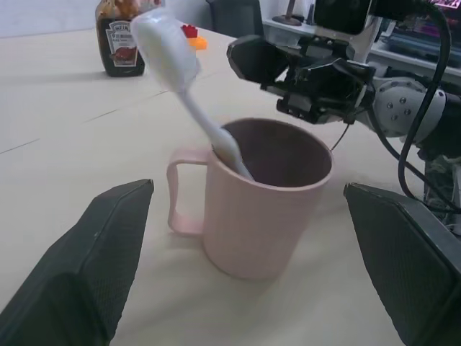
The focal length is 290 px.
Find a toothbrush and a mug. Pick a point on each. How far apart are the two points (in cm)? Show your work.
Toothbrush: at (166, 50), depth ≈ 13.9 cm
Mug: at (255, 221), depth ≈ 17.2 cm
Gap in the image plane ≈ 10.1 cm
Depth gap = 17.2 - 13.9 = 3.3 cm
Total distance = sqrt(gap in the image plane^2 + depth gap^2) = sqrt(10.1^2 + 3.3^2) = 10.6 cm
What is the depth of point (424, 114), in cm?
26.3
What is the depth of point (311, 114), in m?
0.23
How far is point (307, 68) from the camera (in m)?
0.20
